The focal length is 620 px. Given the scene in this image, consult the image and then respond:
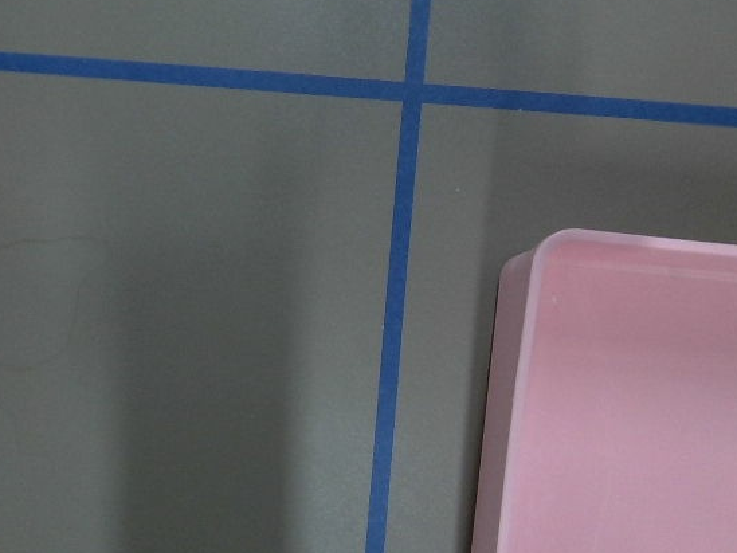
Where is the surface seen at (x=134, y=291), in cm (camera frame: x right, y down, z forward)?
(-12.3, 0.8, 32.8)

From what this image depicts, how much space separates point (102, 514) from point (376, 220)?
215 millimetres

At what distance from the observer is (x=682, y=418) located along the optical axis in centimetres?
32.1

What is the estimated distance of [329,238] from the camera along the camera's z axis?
325 mm

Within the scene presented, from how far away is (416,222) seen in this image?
324 millimetres

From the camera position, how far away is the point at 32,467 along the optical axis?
0.332 metres

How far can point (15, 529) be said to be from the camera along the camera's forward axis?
33.3 cm

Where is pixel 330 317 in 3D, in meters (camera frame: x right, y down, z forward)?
(-0.020, 0.022, 0.326)

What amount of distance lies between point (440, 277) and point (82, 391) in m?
0.199

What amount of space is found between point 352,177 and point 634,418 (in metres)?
0.193

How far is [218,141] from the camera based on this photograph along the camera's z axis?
0.324 metres

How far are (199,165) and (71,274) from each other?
0.089m

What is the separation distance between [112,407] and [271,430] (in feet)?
0.282

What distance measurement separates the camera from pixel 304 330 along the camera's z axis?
327 millimetres

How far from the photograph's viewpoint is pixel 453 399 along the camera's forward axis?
0.327 metres

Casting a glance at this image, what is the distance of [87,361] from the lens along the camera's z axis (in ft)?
1.081

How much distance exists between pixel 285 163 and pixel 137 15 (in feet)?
0.354

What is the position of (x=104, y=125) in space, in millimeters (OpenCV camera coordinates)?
(-138, -79, 325)
